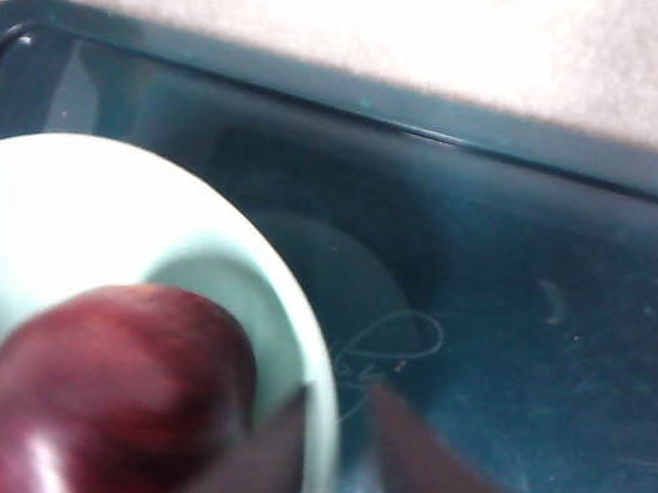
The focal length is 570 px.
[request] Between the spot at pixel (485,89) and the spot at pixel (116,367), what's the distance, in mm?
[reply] 114
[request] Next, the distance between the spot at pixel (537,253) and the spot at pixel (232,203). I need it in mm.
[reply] 86
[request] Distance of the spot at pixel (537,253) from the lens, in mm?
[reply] 144
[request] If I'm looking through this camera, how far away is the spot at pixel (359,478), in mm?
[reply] 150
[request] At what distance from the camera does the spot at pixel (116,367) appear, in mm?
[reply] 115
